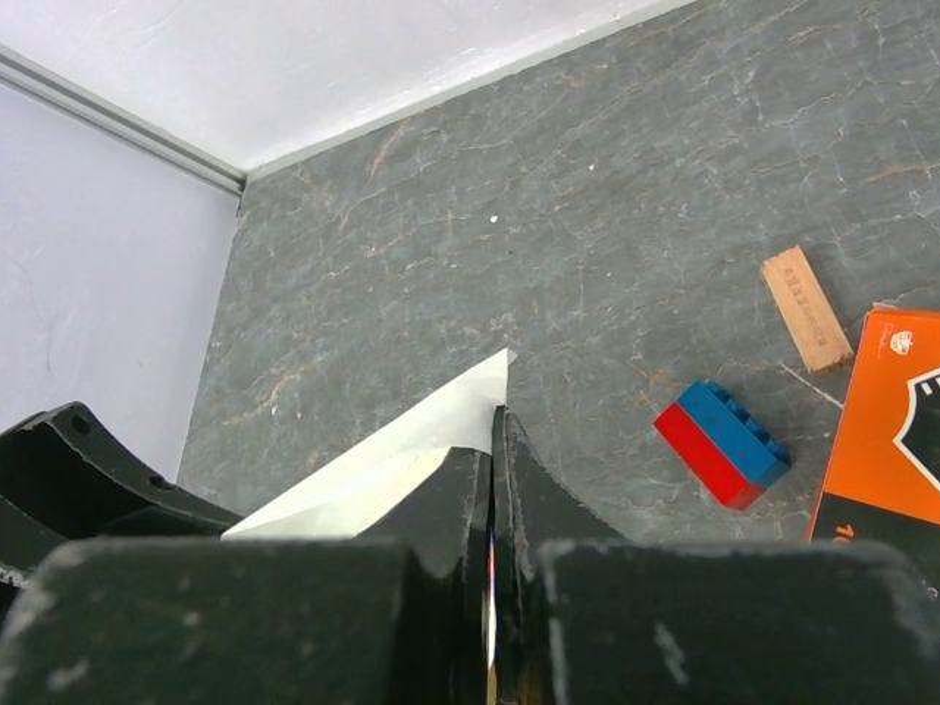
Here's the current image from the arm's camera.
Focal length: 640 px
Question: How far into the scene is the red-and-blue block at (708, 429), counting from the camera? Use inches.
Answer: Estimated at 14.0 inches.

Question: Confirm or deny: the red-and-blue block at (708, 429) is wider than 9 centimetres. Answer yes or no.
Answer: No

